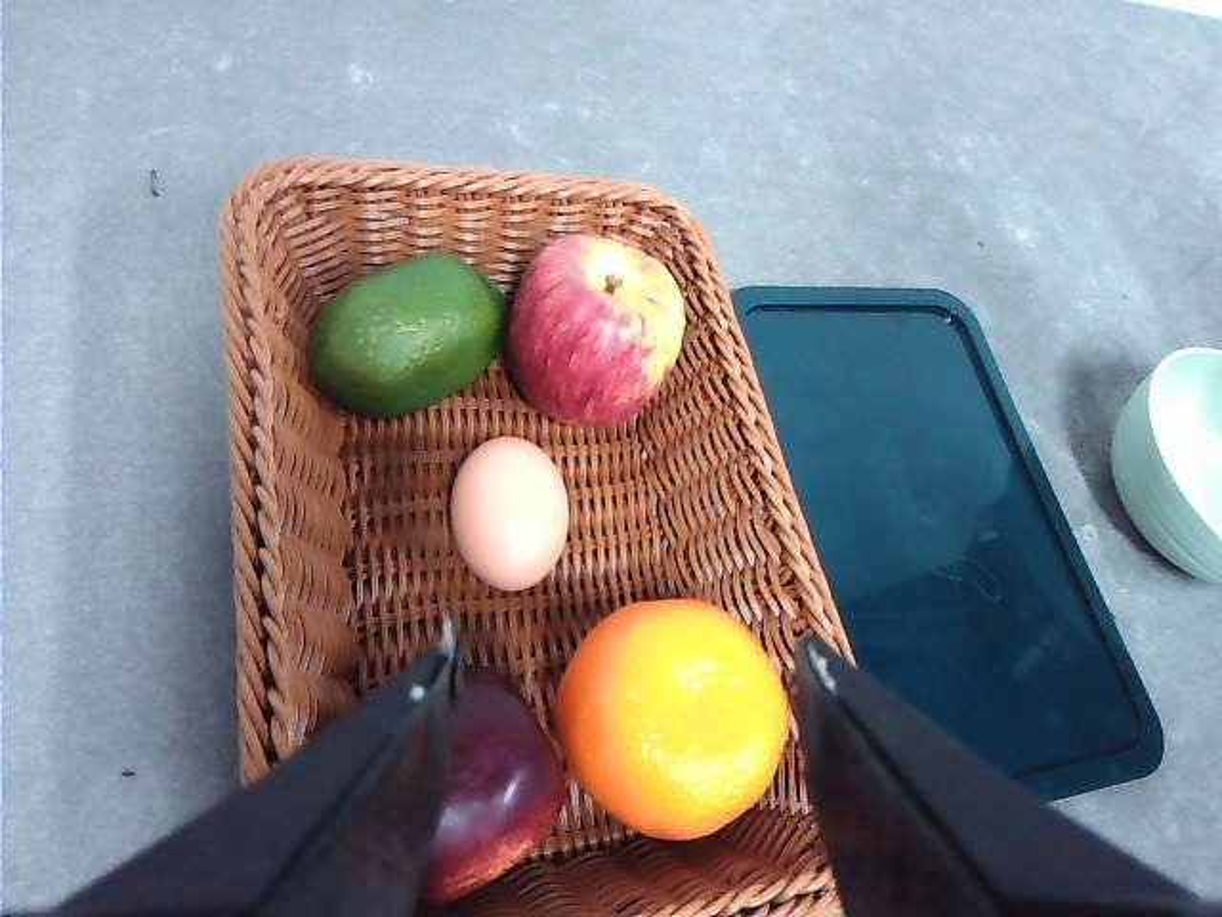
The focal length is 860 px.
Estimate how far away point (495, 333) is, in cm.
34.9
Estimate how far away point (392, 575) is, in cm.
32.8
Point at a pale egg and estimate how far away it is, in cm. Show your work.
Position in the image: (510, 511)
Opposite edges: (510, 438), (510, 591)
Size in pixels = 591 - 438 = 153 px
Real size ~ 5.8 cm
Depth = focal length * real size / size in pixels = 860 * 5.8 / 153 = 32.6 cm
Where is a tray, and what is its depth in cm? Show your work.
Position in the image: (919, 499)
Opposite edges: (826, 288), (1059, 800)
Size in pixels = sqrt((1059 - 826)**2 + (800 - 288)**2) = 563 px
Real size ~ 27.4 cm
Depth = focal length * real size / size in pixels = 860 * 27.4 / 563 = 41.9 cm
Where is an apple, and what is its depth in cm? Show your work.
Position in the image: (596, 327)
Opposite edges: (550, 416), (634, 248)
Size in pixels = sqrt((634 - 550)**2 + (416 - 248)**2) = 188 px
Real size ~ 7.7 cm
Depth = focal length * real size / size in pixels = 860 * 7.7 / 188 = 35.2 cm
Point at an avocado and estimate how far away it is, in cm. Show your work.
Position in the image: (405, 331)
Opposite edges: (315, 380), (498, 289)
Size in pixels = sqrt((498 - 315)**2 + (380 - 289)**2) = 204 px
Real size ~ 7.9 cm
Depth = focal length * real size / size in pixels = 860 * 7.9 / 204 = 33.3 cm
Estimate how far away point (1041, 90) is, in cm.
67.6
